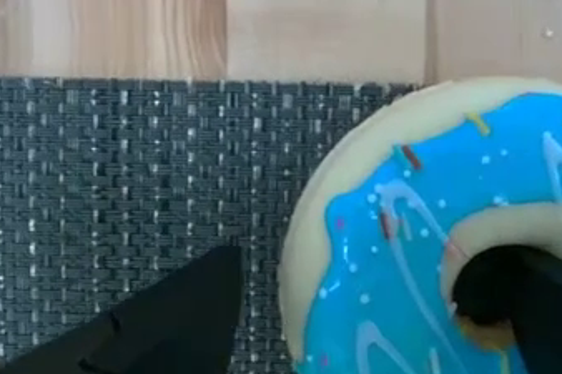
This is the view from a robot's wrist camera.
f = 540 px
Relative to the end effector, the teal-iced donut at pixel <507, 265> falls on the right.
